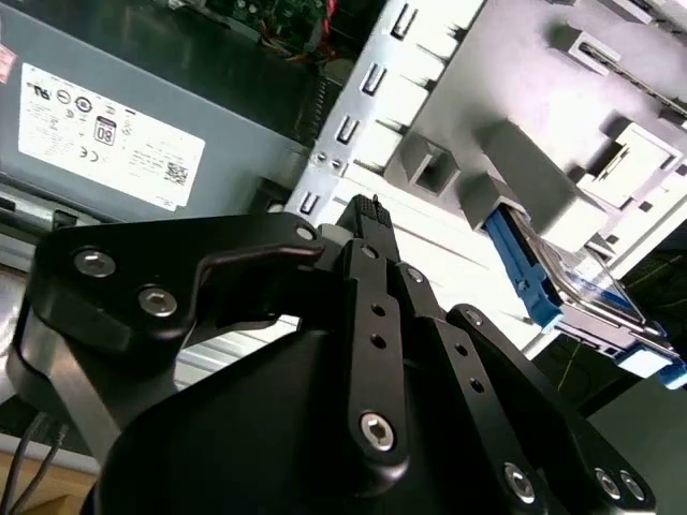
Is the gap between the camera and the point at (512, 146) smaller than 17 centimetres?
no
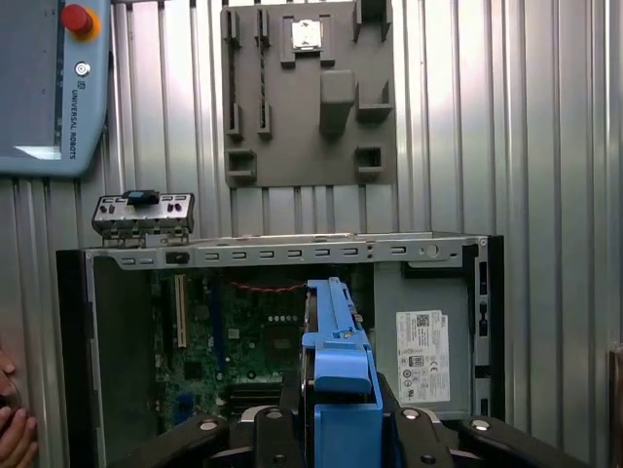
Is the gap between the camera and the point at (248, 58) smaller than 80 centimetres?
yes
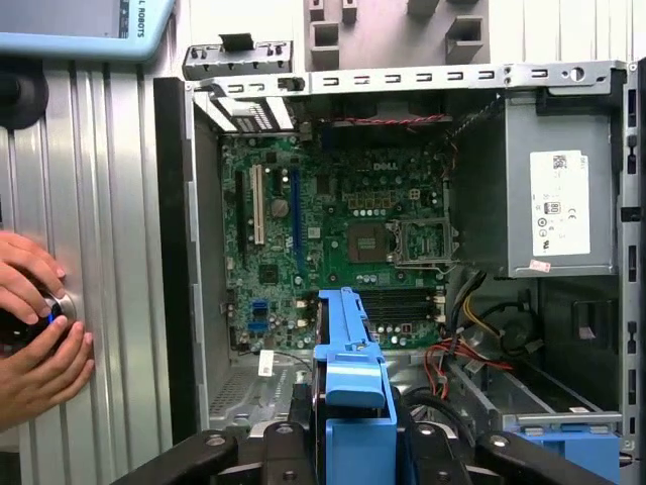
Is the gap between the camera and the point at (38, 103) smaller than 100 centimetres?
yes
